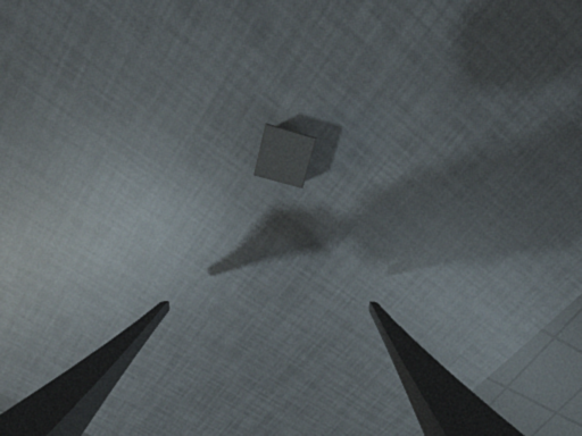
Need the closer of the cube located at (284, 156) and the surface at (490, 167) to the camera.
the cube located at (284, 156)
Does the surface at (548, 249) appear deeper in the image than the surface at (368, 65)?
yes
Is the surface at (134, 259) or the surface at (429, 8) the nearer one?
the surface at (429, 8)
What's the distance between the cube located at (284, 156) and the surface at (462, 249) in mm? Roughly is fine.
104 millimetres
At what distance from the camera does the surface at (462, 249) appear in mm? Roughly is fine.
128 millimetres
